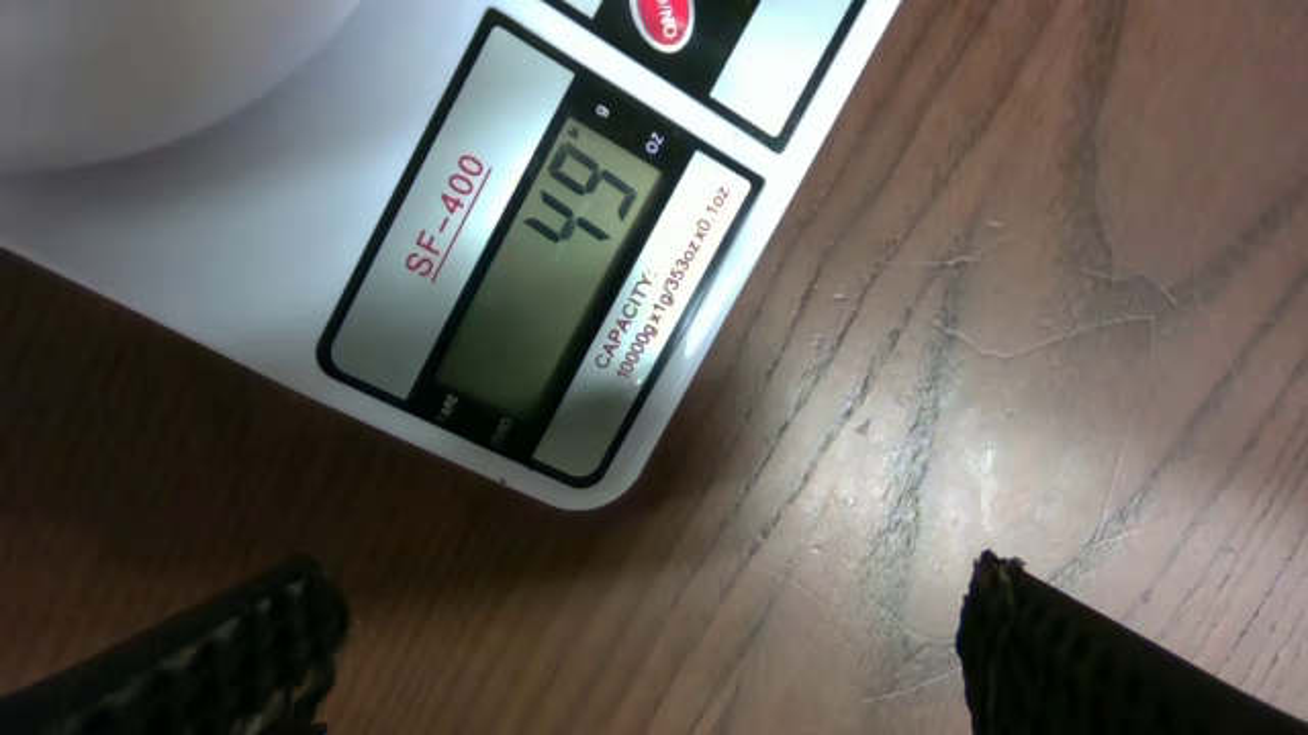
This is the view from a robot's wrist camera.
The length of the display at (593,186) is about 2.1 in.
